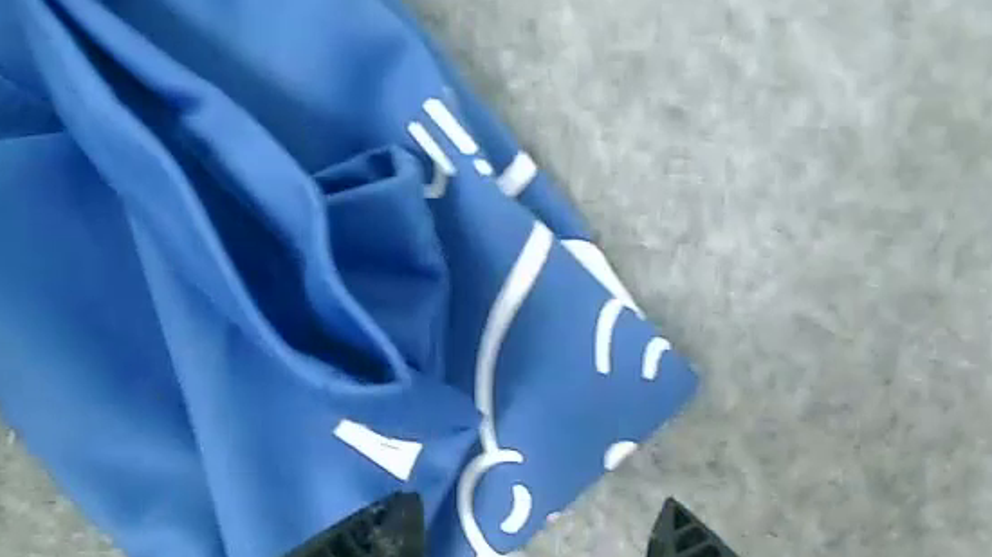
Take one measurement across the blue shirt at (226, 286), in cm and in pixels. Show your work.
Physical span ≈ 12.4 cm
Opposite edges: (31, 449), (466, 88)
Apparent span = √((466 - 31)² + (449 - 88)²) = 565 px
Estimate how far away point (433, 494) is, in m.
0.187
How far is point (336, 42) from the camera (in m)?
0.162
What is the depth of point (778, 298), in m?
0.202
